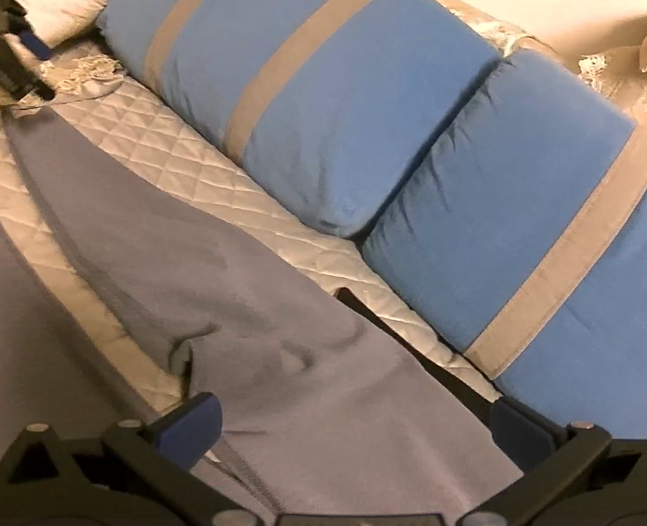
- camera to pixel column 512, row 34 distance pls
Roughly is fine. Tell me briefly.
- Roughly 20 inches.
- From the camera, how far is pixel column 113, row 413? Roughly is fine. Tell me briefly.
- About 8 inches.
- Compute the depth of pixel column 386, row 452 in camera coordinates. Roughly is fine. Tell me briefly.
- It's roughly 11 inches from the lens.
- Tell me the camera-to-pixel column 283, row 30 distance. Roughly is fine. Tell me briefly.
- Depth: 19 inches.
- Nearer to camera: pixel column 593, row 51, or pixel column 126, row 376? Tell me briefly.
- pixel column 126, row 376
